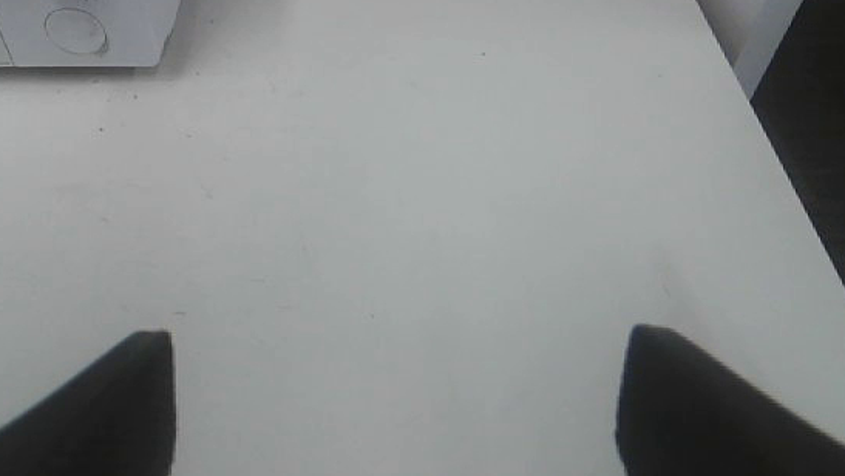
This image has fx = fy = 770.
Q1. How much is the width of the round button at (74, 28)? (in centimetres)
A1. About 3.5 cm.

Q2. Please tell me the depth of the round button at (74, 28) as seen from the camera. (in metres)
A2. Roughly 0.485 m from the viewpoint.

